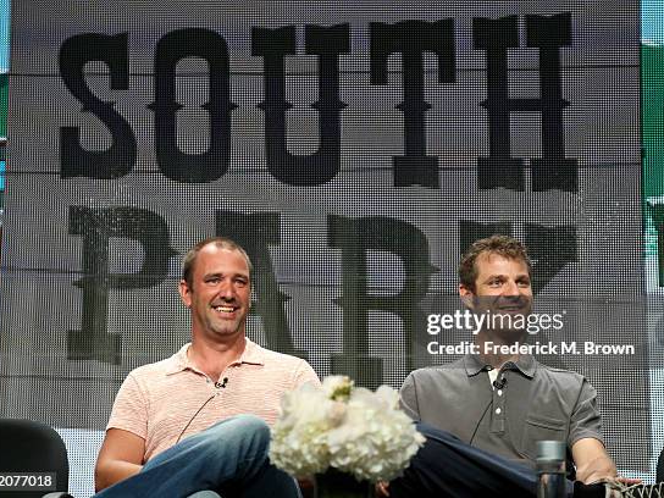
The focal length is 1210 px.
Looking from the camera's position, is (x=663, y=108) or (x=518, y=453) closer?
(x=518, y=453)

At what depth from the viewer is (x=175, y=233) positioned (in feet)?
15.4

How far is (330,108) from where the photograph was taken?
15.5 ft

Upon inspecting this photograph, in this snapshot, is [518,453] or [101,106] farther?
[101,106]

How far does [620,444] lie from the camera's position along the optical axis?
14.8ft

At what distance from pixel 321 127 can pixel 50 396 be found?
1474 mm

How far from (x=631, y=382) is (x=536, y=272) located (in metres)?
0.54

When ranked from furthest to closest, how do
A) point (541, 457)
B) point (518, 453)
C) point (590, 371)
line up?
point (590, 371)
point (518, 453)
point (541, 457)

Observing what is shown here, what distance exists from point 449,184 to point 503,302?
53 centimetres

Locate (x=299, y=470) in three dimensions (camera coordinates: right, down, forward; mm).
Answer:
(-68, 466, 2536)

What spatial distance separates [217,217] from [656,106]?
5.73ft

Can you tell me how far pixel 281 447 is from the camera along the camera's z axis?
2556mm

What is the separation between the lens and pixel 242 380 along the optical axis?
13.0ft

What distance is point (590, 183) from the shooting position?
15.1 feet

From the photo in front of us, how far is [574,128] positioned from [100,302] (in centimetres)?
195

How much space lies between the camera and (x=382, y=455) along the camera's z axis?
253cm

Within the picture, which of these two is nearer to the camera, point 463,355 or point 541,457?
point 541,457

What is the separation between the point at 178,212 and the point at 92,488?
111 cm

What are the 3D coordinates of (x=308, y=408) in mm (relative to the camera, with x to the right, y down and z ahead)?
(-50, 335, 2540)

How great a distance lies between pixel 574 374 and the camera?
4.02 m

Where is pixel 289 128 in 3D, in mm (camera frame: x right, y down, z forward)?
(-164, -469, 4709)

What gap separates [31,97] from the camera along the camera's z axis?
479 centimetres

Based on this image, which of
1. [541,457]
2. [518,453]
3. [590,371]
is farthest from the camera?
[590,371]
